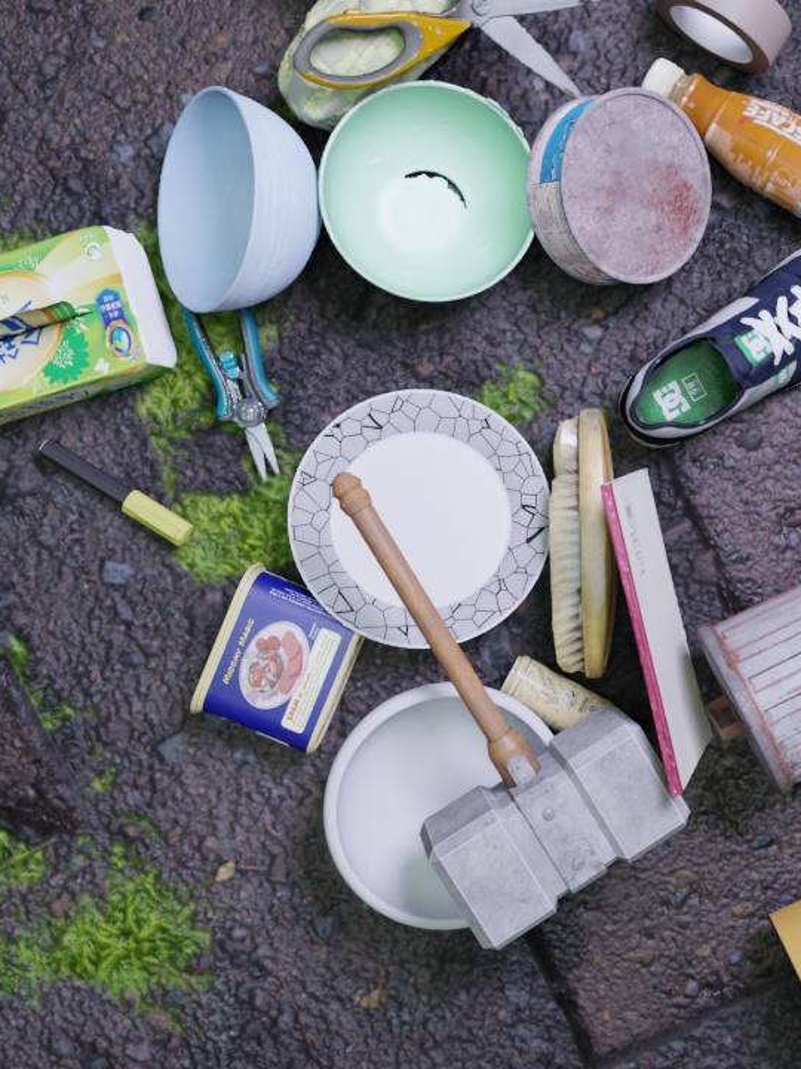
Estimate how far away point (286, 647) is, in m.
0.966
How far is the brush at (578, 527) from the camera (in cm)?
98.7
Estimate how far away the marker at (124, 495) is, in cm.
100.4
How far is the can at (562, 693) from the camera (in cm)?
100.3
